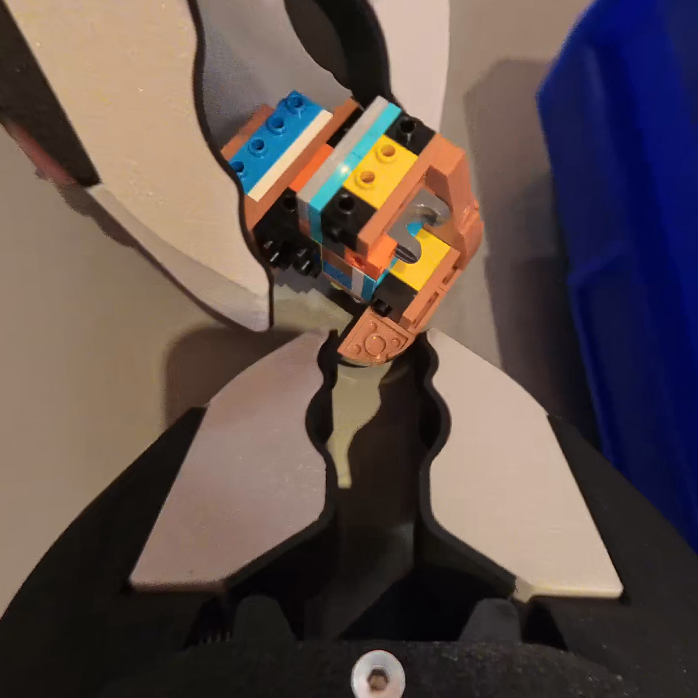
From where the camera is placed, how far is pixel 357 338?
12.7 centimetres

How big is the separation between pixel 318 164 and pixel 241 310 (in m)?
0.042

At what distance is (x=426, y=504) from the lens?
7.3cm

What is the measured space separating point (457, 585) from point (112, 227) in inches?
5.78

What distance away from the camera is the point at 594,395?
0.394 feet

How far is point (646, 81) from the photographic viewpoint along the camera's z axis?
0.343 feet

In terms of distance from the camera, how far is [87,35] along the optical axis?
77mm

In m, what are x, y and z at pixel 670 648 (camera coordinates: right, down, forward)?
(0.041, 0.038, 0.053)

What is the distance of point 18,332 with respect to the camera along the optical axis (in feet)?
0.474

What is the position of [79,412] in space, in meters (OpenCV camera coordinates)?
(-0.079, 0.019, 0.140)

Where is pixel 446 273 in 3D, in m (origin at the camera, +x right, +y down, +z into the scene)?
(0.027, -0.020, 0.124)

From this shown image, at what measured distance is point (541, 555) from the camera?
65mm

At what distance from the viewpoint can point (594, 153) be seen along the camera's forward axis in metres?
0.117

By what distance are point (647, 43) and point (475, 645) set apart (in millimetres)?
130

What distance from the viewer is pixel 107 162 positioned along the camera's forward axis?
0.283 feet
